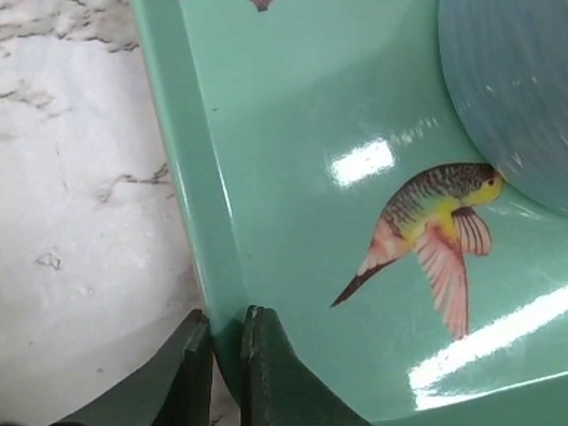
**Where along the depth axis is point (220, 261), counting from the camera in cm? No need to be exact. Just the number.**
15

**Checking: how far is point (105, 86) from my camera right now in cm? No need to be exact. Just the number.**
16

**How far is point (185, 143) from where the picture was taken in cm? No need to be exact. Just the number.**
15

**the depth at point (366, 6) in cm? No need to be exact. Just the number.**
16

